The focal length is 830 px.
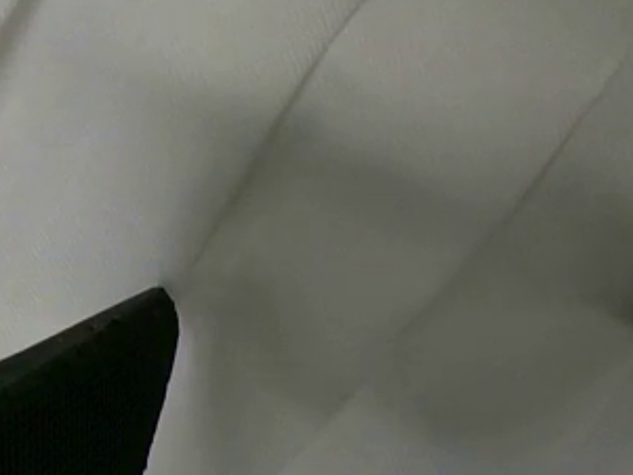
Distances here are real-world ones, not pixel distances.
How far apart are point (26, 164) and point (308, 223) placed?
5.2 cm

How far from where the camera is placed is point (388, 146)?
147 millimetres

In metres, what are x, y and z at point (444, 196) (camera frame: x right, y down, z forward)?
(0.023, -0.007, 0.149)

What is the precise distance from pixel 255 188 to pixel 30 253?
1.80 inches

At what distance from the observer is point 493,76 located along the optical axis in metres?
0.139

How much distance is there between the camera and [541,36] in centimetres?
13.6

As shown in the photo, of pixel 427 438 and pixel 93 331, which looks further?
pixel 427 438

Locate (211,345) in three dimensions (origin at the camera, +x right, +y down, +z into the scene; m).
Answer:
(-0.020, 0.021, 0.167)

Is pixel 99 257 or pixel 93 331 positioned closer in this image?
pixel 93 331

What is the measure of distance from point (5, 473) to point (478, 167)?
0.088 metres

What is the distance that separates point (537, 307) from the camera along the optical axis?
15.4cm

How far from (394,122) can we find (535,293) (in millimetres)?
42

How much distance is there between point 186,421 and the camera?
17.4 centimetres

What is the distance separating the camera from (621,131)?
13.9 cm

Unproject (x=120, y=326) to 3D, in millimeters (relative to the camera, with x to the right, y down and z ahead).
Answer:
(-29, 13, 132)

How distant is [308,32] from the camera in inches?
5.59

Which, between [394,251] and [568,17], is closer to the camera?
[568,17]

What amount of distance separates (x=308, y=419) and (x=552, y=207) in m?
0.065

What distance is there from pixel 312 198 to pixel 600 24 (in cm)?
6.0

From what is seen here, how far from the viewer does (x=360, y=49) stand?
141mm

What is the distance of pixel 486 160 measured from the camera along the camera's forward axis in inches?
5.72
